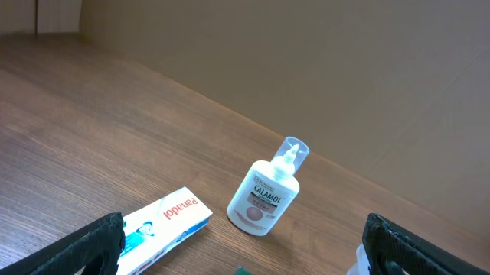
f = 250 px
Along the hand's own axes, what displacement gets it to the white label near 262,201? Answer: 2.1 cm right, 12.4 cm down, 16.0 cm forward.
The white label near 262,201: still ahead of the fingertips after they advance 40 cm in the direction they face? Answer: Nope.
